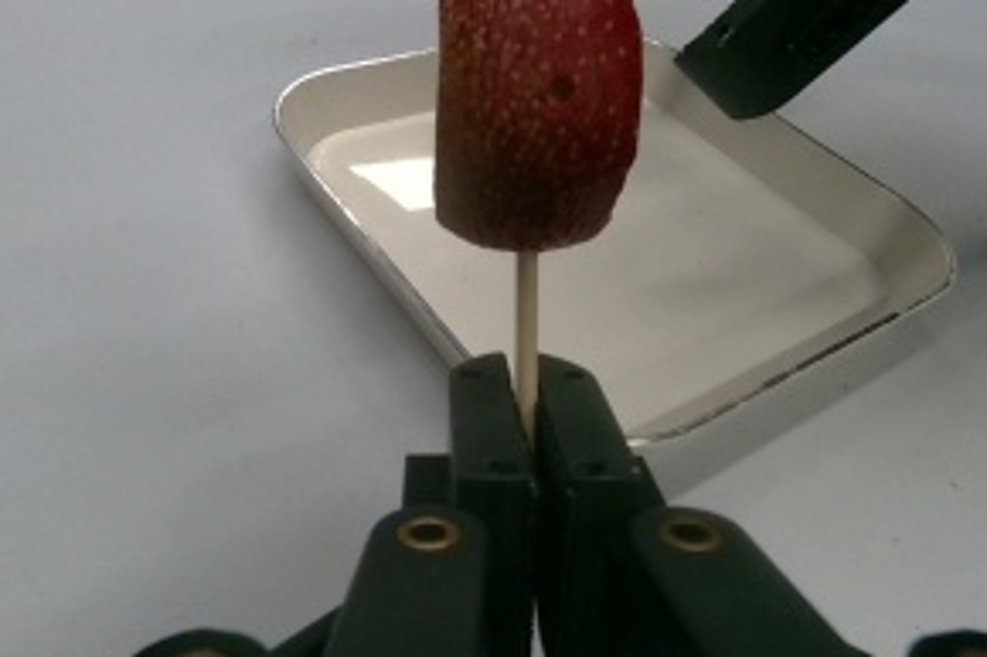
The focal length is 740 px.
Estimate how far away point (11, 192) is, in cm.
19.4
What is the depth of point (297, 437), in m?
0.154
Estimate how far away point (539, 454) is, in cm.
8.8
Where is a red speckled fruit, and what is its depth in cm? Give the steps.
Position in the image: (542, 73)
Opposite edges: (437, 108), (638, 108)
Size in the image = 638 - 437 = 201 px
True size ≈ 2.2 cm
Depth = focal length · true size / size in the image = 740 · 2.2 / 201 = 8.1 cm
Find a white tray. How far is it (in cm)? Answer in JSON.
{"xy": [760, 257], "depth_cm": 21.2}
